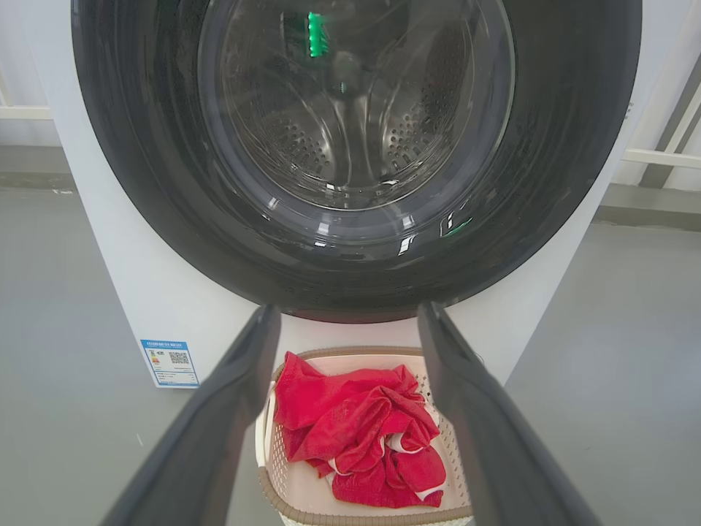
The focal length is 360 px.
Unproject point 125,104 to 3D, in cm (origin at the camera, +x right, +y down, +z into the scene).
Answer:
(-20.6, -14.5, 32.7)

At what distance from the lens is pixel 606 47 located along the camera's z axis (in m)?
0.297

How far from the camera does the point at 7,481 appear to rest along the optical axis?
478 millimetres

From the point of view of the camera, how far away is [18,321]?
0.737 metres

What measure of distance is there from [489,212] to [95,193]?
44.7cm

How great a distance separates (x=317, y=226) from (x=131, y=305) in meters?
0.293

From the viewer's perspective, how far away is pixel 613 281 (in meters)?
1.039

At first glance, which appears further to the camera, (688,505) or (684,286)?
(684,286)

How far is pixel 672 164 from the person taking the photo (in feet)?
4.652

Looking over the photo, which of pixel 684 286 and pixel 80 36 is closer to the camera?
pixel 80 36

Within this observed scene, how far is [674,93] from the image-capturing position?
4.307 feet

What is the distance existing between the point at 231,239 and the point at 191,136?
0.369 feet

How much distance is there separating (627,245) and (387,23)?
1.337m

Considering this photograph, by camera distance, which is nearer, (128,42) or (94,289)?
(128,42)

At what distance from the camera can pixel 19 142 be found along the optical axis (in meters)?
1.309

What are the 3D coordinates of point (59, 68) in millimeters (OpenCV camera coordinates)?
(-275, -185, 332)

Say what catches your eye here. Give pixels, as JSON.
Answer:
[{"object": "drum", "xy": [348, 139]}]

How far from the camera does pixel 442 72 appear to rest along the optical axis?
0.358 metres
